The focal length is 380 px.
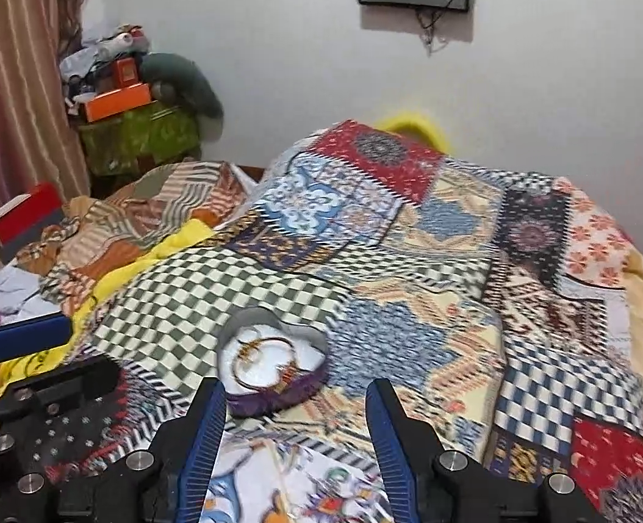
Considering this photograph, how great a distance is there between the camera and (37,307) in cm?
62.6

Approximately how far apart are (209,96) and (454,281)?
1528 millimetres

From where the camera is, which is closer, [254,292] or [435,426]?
[435,426]

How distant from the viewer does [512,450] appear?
24.6cm

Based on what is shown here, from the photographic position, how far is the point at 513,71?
1092 mm

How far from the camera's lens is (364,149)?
2.410 ft

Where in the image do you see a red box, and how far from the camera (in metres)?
(26, 213), 0.943 metres

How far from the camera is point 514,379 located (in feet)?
0.95

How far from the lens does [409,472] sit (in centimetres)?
7.3

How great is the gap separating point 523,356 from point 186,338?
13.09 inches

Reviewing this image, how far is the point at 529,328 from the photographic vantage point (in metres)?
0.39

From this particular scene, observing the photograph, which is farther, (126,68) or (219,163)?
(126,68)

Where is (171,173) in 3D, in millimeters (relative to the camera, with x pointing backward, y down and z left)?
(-1148, -299, 484)

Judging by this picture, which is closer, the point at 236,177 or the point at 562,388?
the point at 562,388

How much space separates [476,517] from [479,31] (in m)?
1.43

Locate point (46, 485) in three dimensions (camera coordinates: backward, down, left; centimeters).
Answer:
(-5.5, 4.8, 6.0)

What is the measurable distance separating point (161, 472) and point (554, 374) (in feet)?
1.17

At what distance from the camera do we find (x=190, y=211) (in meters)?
0.98
